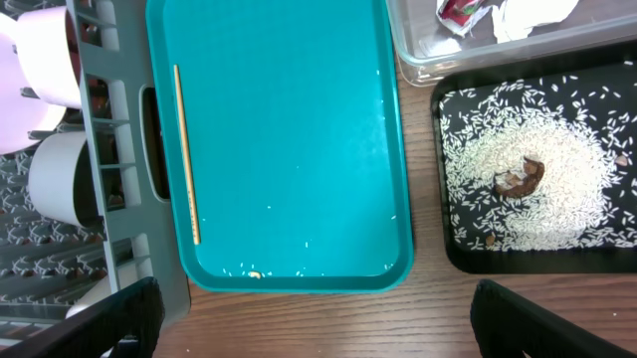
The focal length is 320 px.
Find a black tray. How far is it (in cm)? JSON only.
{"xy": [449, 239], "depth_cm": 33.4}
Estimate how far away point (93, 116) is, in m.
0.353
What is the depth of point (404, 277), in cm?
34.2
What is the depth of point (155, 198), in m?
0.416
